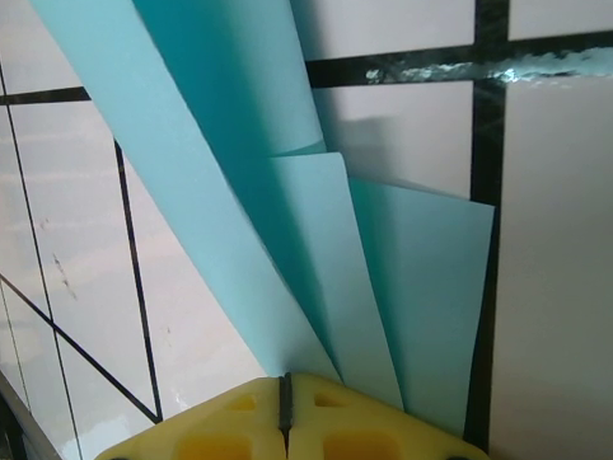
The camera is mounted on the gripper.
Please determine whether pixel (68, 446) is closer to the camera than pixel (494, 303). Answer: No
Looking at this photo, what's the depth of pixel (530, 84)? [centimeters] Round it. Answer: 6 cm
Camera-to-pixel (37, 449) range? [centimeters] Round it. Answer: 33 cm
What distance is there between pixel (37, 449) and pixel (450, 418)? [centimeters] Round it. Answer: 35 cm
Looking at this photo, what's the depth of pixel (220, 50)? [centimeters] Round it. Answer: 7 cm
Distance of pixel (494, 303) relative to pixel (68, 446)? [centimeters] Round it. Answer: 27 cm
